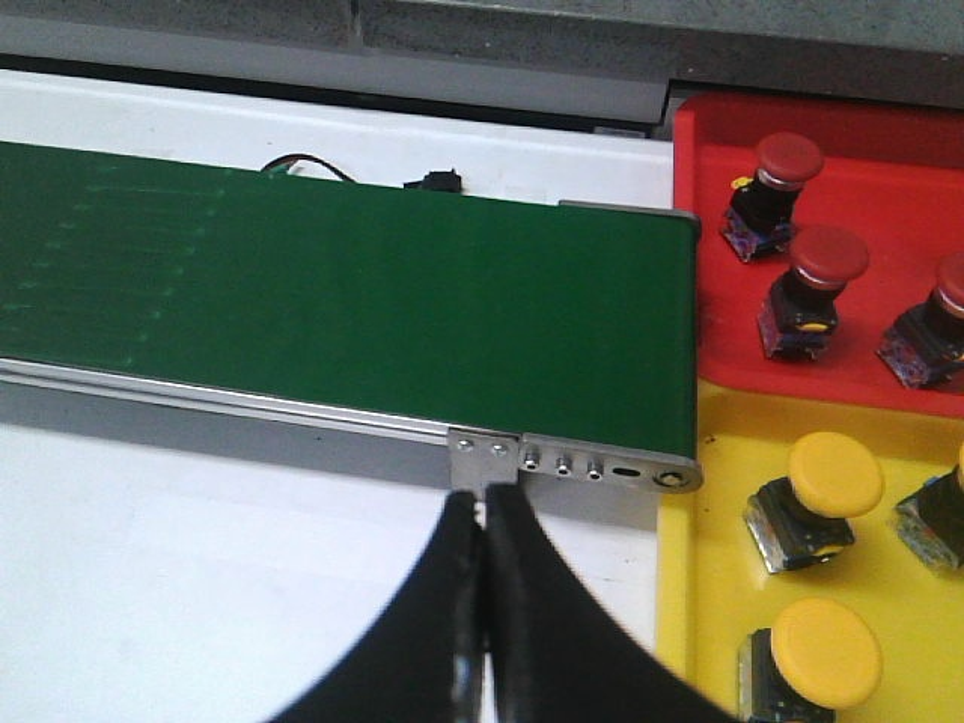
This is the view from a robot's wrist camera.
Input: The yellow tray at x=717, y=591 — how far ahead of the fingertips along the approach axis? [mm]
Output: ~192 mm.
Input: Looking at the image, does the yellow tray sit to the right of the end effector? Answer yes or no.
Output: Yes.
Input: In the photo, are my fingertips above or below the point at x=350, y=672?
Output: Above.
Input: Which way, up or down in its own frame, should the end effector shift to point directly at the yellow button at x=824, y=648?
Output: Down.
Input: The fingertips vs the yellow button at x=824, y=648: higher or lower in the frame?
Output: Higher.
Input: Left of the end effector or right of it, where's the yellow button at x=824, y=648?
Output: Right.
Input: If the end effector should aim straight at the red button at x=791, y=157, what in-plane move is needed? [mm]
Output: Right by 171 mm, up by 22 mm.
